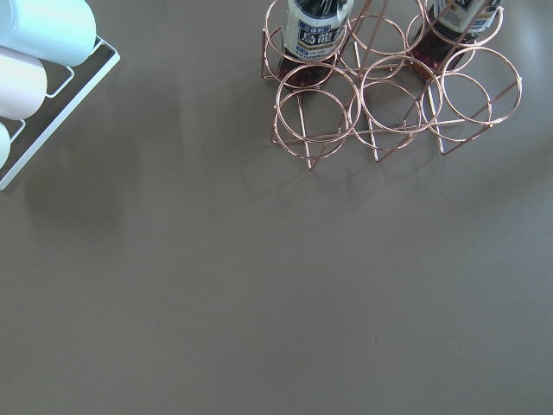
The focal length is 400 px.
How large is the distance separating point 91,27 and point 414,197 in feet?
1.393

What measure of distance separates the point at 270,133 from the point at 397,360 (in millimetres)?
323

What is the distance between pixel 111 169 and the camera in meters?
0.503

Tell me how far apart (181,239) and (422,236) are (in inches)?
11.94

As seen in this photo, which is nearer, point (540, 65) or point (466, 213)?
point (466, 213)

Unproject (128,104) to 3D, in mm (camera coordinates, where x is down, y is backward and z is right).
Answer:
(-136, -517, -191)

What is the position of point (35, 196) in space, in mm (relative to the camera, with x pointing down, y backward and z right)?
(-16, -493, -296)

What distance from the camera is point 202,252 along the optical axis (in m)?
0.494

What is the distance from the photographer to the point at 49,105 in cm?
50.8

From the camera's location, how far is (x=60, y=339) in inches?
18.47

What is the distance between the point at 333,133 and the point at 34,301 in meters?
0.418

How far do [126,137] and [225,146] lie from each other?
0.126 m

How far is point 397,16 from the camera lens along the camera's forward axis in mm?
558

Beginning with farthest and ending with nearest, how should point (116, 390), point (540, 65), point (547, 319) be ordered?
point (540, 65) → point (547, 319) → point (116, 390)

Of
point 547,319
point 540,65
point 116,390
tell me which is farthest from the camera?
point 540,65

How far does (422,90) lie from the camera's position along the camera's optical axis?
53.9 centimetres

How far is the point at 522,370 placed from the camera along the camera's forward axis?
49.3 cm

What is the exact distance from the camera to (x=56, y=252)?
0.484m

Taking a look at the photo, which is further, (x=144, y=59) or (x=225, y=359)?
(x=144, y=59)

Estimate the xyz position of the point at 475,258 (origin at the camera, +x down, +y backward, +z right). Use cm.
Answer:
(6.2, -51.1, 25.3)

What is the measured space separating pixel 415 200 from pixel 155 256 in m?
0.334

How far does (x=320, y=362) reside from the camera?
1.579 feet

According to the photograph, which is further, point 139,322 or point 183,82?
point 183,82
